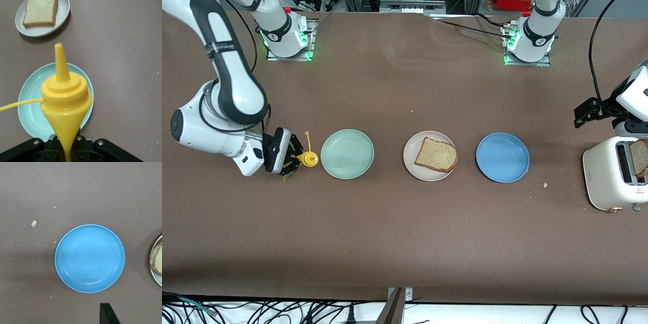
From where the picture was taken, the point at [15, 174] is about 502 mm away.
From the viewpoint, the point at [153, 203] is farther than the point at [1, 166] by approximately 77 mm.
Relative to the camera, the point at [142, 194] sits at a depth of 562 mm.
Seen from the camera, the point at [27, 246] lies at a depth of 540 mm.
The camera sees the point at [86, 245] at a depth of 557 mm.
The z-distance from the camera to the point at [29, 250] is 543 mm.
